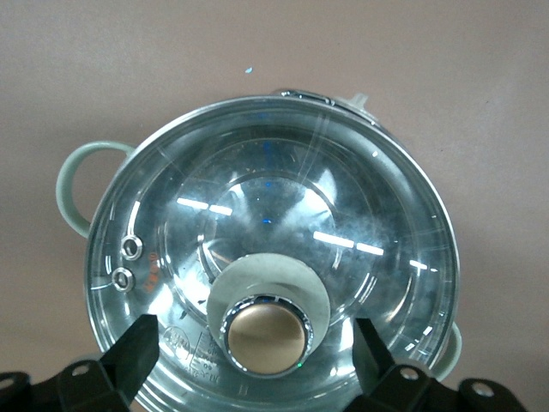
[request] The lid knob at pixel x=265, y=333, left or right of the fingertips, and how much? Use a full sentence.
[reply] The left-right offset of the lid knob at pixel x=265, y=333 with respect to the end effector is 0.005 m right.
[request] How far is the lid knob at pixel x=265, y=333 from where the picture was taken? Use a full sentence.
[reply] The lid knob at pixel x=265, y=333 sits 0.153 m from the camera.
